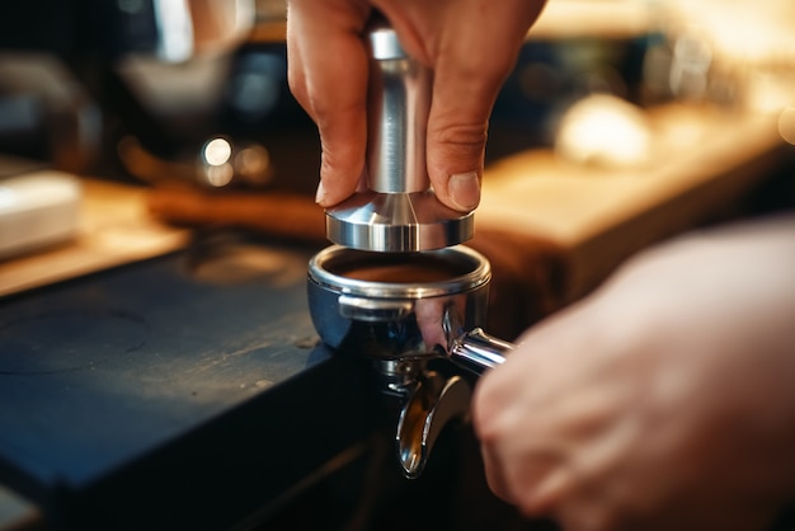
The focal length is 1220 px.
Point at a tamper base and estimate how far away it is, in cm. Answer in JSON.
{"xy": [396, 222], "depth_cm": 47.0}
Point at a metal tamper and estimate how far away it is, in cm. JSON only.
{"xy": [395, 164], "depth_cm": 47.6}
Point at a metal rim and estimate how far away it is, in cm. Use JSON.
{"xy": [399, 290], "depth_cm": 46.4}
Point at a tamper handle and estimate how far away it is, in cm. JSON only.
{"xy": [396, 114], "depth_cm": 47.3}
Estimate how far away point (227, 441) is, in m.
0.447
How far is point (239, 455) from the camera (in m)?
0.449
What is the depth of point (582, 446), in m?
0.388
